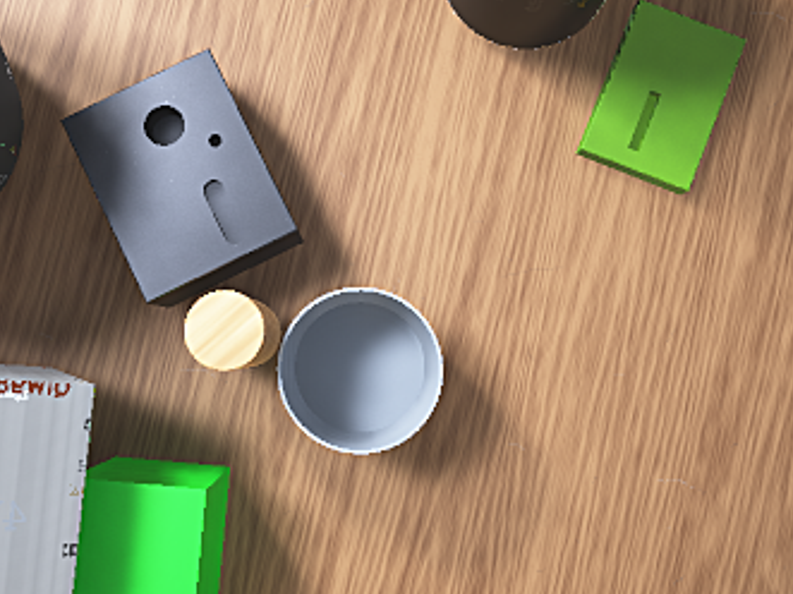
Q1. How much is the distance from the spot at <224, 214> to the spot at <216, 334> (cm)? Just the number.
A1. 6

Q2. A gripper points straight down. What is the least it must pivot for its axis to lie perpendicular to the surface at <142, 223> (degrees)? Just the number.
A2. 0

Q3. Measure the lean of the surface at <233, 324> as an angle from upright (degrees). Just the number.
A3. 90

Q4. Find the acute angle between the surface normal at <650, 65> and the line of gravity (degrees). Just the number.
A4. 0

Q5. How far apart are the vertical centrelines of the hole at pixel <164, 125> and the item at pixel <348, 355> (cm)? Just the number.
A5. 12

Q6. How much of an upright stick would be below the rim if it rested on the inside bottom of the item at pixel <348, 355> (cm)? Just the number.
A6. 4

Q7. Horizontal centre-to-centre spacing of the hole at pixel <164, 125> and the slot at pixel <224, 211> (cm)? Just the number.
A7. 4

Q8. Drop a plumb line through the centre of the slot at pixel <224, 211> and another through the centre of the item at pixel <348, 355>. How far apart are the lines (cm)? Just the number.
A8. 8

